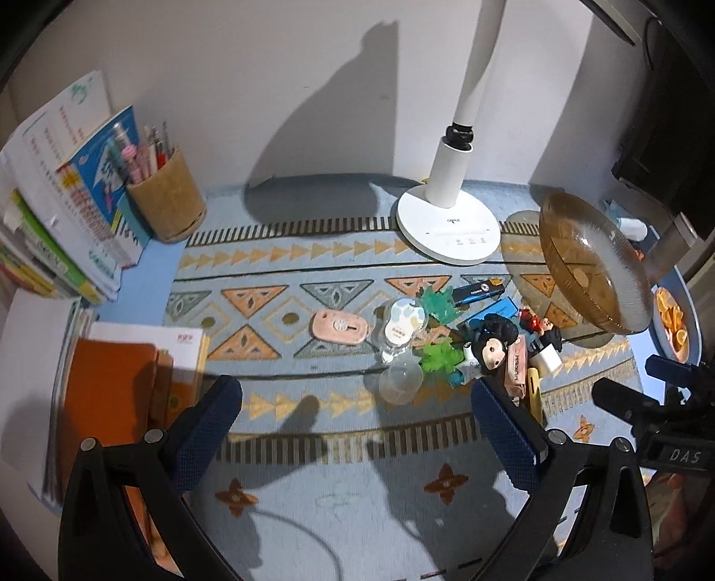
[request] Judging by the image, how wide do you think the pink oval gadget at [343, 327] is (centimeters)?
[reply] 3.4 cm or so.
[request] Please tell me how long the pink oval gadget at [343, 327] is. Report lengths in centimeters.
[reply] I'd say 6.0 cm.
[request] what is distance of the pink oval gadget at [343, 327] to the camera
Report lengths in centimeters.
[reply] Depth: 28.2 cm.
